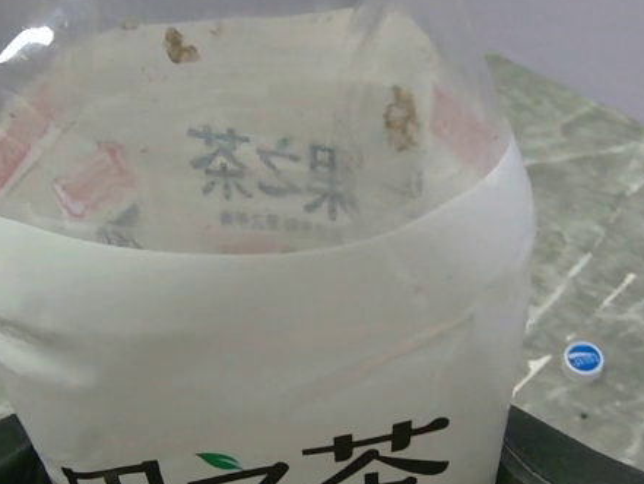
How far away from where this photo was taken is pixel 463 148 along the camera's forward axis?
6.6cm

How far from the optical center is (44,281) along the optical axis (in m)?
0.062

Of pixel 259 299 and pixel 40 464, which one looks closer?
pixel 259 299

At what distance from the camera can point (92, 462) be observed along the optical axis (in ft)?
0.239

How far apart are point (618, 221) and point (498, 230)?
586mm

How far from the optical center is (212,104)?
0.064 m

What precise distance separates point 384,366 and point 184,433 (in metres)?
0.023

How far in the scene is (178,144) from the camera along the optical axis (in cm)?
6.3

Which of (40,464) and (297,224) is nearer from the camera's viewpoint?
(297,224)

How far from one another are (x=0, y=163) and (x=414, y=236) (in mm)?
44

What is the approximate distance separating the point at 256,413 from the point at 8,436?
1.74 inches

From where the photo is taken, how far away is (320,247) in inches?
2.41

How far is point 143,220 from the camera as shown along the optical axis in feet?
0.200

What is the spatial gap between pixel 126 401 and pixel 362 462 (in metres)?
0.027

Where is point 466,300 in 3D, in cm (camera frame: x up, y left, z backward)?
(-0.6, -1.5, -6.6)

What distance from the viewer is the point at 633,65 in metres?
0.637

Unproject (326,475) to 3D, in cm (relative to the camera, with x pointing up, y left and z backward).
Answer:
(-2.7, 0.0, -7.1)

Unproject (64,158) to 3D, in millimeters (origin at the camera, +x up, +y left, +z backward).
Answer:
(8, 26, -64)

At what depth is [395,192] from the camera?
63 mm
